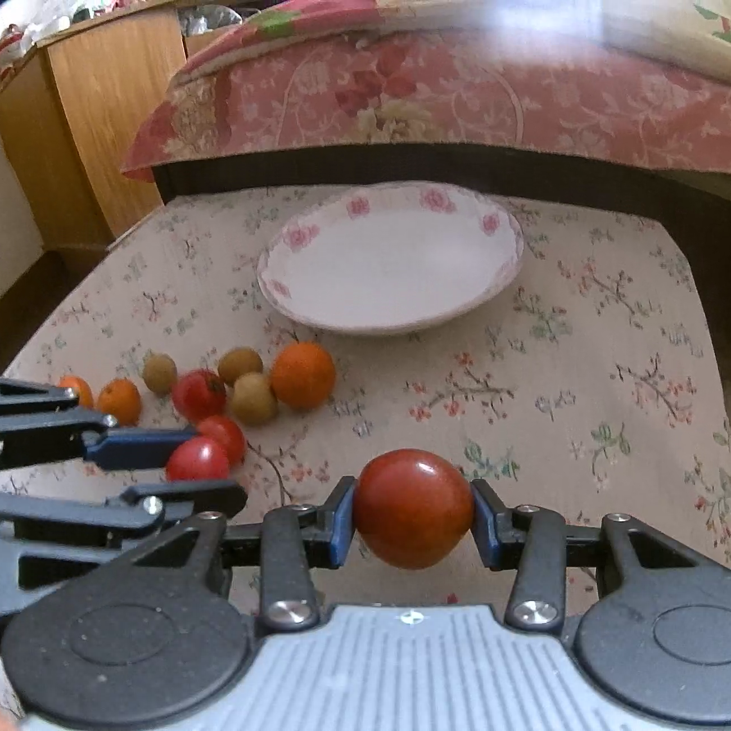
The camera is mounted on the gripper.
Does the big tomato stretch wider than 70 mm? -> Nope
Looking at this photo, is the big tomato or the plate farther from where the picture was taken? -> The plate
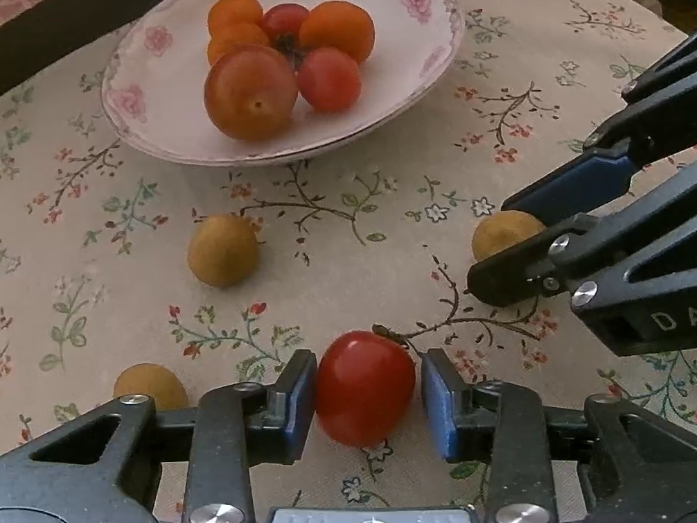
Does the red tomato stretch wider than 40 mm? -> Nope
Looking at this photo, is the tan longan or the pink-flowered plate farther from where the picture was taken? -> The pink-flowered plate
